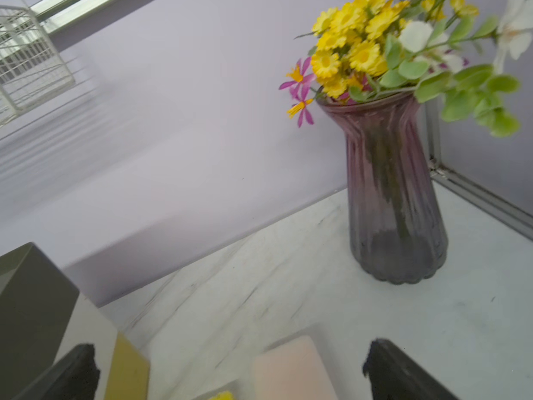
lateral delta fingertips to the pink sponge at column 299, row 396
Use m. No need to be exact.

Maybe 0.06 metres to the right.

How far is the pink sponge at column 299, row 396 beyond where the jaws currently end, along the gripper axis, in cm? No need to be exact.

Around 10 centimetres forward.

